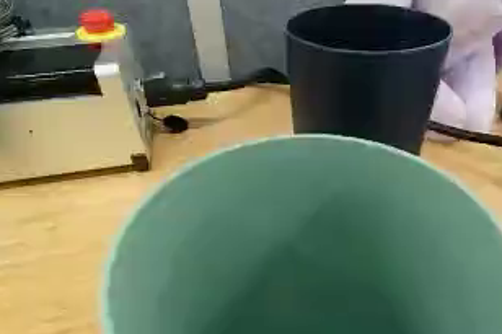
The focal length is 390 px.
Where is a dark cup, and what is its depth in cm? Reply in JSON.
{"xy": [364, 62], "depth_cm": 17.3}
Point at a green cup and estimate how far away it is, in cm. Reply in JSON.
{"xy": [313, 294], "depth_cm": 15.5}
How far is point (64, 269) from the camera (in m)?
0.292
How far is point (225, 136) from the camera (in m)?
0.440
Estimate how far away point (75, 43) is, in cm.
34.5
